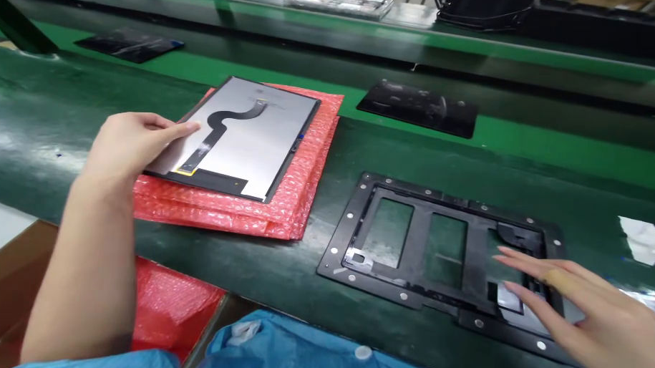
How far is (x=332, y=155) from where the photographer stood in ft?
1.305

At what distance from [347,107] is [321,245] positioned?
34.2 centimetres

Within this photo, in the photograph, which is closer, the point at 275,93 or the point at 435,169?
the point at 275,93

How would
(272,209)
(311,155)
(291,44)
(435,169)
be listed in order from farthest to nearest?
(291,44) → (435,169) → (311,155) → (272,209)

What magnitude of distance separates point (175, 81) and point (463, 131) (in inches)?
24.32

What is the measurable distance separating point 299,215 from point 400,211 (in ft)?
0.487

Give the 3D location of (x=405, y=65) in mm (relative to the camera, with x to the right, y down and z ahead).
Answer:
(208, -416, 579)

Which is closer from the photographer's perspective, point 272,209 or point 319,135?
point 272,209

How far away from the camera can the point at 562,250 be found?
335 millimetres

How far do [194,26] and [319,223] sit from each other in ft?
2.809

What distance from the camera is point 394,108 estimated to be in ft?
1.545

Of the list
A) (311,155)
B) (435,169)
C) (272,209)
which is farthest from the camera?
(435,169)

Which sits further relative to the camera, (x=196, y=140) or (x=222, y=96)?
(x=222, y=96)

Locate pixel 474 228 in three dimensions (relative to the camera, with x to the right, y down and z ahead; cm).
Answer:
(20.5, 8.0, 35.0)

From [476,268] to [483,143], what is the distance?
28.7cm

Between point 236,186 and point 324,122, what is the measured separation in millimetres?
171

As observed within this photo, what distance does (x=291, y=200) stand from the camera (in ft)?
0.906

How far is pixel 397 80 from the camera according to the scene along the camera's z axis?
1.740ft

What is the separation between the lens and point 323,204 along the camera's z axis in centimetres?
36.2

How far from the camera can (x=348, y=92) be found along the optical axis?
49.0cm

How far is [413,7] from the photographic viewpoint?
1797 mm

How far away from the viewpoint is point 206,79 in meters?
0.481

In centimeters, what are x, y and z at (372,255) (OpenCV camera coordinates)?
(5.7, 11.9, 32.5)
